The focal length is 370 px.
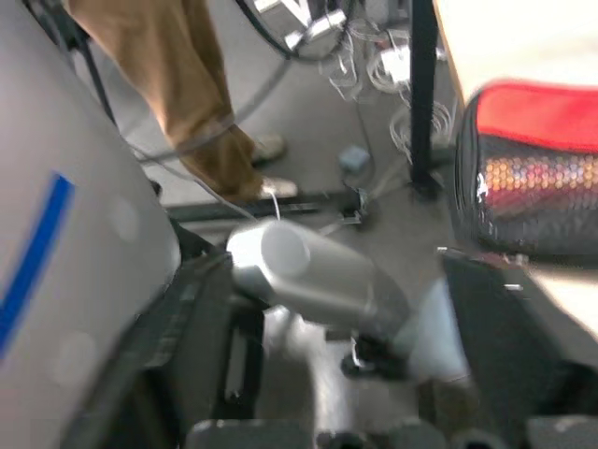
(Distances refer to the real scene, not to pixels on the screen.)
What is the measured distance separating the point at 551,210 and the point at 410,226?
902 millimetres

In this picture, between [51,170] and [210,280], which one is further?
[51,170]

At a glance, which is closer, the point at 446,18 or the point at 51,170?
the point at 51,170

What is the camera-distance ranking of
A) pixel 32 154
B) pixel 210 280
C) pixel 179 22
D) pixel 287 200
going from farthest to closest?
pixel 287 200, pixel 179 22, pixel 32 154, pixel 210 280

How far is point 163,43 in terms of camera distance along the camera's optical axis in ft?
2.294

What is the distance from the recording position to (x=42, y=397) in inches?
5.36

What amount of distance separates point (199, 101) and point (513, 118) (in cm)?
72.3

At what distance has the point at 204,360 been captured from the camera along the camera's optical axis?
0.076m

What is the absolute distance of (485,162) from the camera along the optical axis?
0.207 metres

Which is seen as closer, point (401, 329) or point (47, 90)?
point (47, 90)

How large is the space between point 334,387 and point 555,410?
3.189ft

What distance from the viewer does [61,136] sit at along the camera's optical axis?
6.34 inches

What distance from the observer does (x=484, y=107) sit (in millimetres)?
225

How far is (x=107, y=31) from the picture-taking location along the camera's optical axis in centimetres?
65.7

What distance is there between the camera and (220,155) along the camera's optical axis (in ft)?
3.178

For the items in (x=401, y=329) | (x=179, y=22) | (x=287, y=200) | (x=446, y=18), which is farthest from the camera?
(x=287, y=200)

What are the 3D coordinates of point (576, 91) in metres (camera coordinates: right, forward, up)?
(0.171, 0.220, 0.081)

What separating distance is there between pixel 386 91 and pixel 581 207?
4.236ft

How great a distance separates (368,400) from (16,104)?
95.2cm

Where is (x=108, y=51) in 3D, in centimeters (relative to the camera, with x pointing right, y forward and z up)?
(-35.8, 69.6, 33.2)

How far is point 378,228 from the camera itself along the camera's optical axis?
1.087 metres

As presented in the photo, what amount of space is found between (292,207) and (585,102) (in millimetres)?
918

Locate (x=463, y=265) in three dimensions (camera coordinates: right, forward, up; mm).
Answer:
(44, 95, -11)
